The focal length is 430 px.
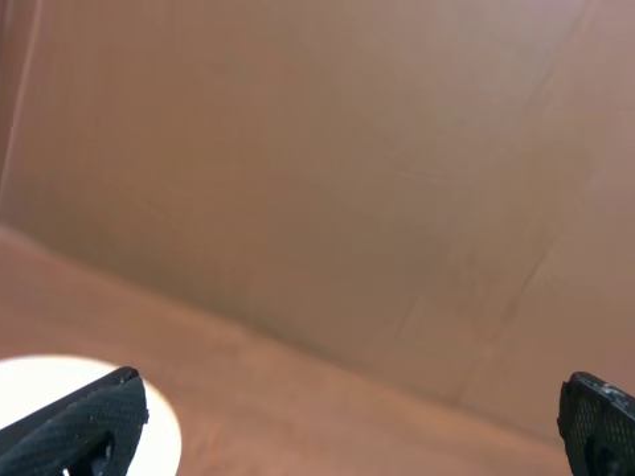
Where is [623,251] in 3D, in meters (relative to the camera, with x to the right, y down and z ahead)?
(0.455, 0.021, 0.599)

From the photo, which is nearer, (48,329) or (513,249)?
(48,329)

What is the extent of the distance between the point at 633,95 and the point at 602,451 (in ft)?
2.08

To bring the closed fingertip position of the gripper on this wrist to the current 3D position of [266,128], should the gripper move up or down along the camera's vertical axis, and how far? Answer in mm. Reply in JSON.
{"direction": "up", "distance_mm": 182}

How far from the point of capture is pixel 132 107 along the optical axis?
61.2 centimetres

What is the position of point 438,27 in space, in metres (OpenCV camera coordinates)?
(0.154, -0.268, 0.534)

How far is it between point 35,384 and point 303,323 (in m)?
0.36

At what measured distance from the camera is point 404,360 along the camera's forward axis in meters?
0.67

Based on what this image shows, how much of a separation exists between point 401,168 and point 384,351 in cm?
28.7

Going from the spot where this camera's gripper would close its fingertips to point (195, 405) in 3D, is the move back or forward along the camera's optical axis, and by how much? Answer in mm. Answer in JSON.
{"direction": "forward", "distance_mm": 364}

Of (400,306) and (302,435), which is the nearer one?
(302,435)

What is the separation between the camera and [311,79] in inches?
22.37

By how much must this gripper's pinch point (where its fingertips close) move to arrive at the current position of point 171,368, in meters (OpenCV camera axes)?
(-0.172, 0.114, 0.405)

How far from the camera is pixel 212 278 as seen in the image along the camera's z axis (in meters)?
0.66

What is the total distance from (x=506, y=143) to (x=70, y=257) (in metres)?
0.67

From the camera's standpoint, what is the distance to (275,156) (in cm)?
60.1

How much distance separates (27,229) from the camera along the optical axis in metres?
0.69

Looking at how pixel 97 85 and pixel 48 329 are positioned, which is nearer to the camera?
pixel 48 329

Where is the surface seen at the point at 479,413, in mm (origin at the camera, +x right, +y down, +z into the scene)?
(265, 287, 678)

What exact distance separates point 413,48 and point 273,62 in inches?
7.21

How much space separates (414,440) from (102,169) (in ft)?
1.88

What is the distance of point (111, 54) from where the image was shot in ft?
1.96

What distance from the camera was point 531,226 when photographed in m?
0.60

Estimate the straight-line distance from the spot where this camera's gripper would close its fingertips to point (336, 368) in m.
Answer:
0.57

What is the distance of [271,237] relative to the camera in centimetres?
63.5
